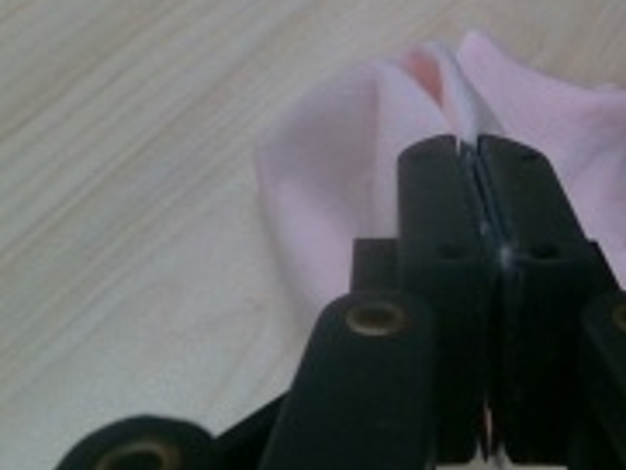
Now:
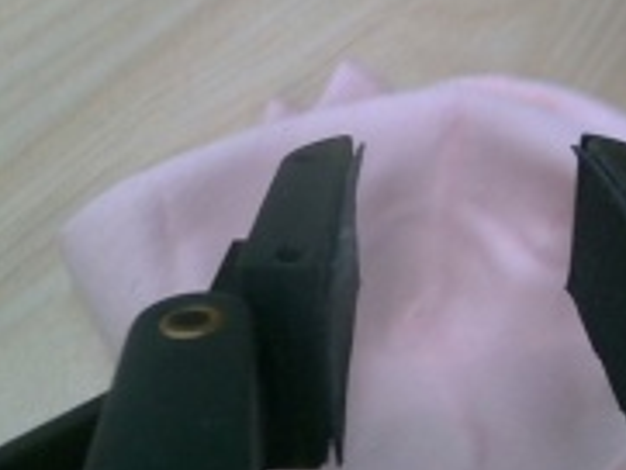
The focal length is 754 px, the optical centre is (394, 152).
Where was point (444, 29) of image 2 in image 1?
out of view
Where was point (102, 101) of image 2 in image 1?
[267, 51]
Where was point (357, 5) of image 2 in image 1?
out of view
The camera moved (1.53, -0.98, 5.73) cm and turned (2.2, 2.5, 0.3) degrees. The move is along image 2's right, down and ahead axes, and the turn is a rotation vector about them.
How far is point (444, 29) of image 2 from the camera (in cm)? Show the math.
In image 1: out of view, so can't triangulate
Depth ≈ 17.9 cm
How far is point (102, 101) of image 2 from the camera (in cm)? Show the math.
In image 1: (267, 51)
Lens distortion: small
Corrected for the turn = (267, 51) rotated by (-2.2, -2.5, -0.3) degrees = (233, 80)
Parallax in x = 233 - 102 = 131 px
Pixels from centre = 233 - 394 = -161 px
Depth = (focal length · move right - pixels from centre · move ahead) / parallax = (754 · 1.53 - (-161) · 5.73) / 131 = (1153.62 - (-922.53)) / 131 = 2076.15 / 131 = 15.8 cm
